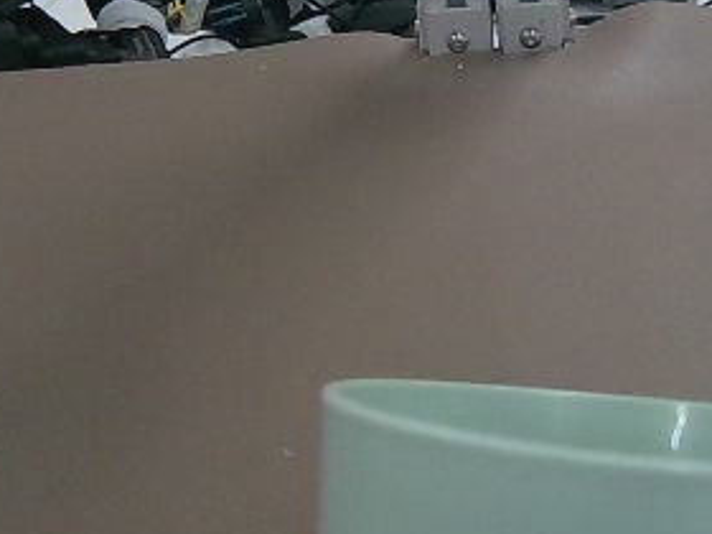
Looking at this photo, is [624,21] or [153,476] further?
[624,21]

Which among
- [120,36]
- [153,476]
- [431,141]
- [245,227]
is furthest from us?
[120,36]

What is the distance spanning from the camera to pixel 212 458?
0.34 meters

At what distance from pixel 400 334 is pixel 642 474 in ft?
0.86

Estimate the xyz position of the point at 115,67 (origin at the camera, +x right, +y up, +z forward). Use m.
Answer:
(-0.113, 0.095, 0.576)

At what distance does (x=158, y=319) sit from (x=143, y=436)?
5.7cm

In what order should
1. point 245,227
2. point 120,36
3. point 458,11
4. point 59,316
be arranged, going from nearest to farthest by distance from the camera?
point 59,316 < point 245,227 < point 458,11 < point 120,36

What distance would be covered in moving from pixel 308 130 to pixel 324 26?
0.29 meters

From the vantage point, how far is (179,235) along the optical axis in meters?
0.44

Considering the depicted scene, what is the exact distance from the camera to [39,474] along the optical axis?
343mm

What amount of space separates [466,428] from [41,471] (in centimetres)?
19.4

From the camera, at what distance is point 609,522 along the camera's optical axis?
0.11 meters

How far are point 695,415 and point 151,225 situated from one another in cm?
29.4

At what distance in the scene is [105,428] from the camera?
35.6 centimetres

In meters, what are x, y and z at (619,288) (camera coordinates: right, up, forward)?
(0.085, -0.007, 0.378)

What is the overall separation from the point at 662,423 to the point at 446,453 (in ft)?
0.26

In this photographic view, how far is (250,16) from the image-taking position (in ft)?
2.54

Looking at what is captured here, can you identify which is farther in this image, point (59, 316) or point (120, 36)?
point (120, 36)

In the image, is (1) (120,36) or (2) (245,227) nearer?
(2) (245,227)

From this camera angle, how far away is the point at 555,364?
350mm

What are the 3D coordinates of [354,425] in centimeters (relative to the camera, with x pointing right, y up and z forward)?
(0.0, -1.7, 12.9)

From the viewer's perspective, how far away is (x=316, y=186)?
18.04 inches

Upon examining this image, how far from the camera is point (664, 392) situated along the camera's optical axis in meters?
0.33
